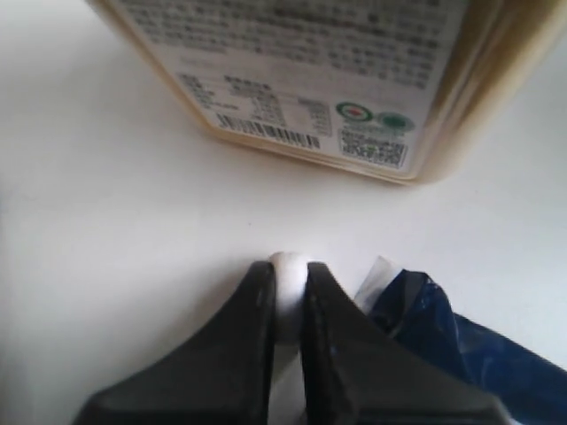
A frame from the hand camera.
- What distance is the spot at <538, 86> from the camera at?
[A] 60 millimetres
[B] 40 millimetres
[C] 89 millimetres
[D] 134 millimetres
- D
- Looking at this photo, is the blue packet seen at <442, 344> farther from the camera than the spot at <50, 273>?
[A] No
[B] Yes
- A
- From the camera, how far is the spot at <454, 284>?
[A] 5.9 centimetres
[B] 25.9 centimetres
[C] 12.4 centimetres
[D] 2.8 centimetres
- C
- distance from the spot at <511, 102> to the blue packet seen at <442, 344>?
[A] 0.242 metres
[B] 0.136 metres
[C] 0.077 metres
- C
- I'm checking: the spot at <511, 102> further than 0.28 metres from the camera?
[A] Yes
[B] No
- B
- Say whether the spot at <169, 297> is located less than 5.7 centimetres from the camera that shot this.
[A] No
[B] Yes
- A
